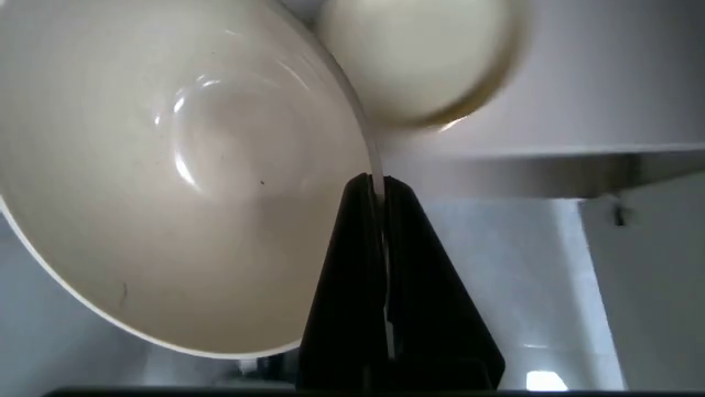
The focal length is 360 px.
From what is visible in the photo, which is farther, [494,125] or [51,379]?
[51,379]

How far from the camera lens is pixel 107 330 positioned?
26.78 inches

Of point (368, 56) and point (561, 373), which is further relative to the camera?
point (561, 373)

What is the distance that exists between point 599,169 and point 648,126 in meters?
0.167

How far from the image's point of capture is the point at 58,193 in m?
0.153

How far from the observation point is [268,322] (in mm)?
158

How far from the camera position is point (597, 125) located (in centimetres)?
22.6

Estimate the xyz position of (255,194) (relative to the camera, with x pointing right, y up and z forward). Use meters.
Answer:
(-0.048, 0.001, 0.181)

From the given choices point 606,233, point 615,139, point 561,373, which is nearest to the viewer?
point 615,139

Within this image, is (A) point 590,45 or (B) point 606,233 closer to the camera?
(A) point 590,45

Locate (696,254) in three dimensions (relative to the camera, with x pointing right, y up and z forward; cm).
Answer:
(23.1, -3.8, 23.8)

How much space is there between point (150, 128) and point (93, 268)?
69 millimetres

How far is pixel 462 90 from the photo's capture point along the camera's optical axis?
0.842 ft

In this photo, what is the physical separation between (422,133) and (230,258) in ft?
0.519

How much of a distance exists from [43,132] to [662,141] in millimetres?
323

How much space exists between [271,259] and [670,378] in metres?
0.366

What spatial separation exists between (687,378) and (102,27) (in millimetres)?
444

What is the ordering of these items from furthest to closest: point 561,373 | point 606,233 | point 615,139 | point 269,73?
point 561,373
point 606,233
point 615,139
point 269,73

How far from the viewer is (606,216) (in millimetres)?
365

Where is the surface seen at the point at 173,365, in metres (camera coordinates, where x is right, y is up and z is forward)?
(-0.381, -0.362, 0.766)

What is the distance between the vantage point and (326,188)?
16.3 centimetres

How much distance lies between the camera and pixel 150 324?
0.158m

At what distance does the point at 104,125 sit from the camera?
163 millimetres
